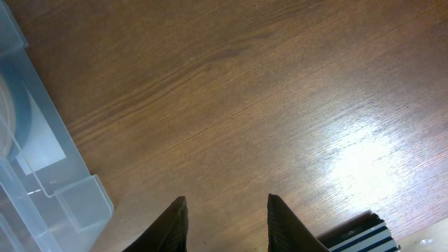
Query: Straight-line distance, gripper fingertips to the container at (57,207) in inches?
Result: 14.8 inches.
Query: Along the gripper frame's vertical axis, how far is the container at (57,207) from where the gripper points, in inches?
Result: Down by 7.6 inches.
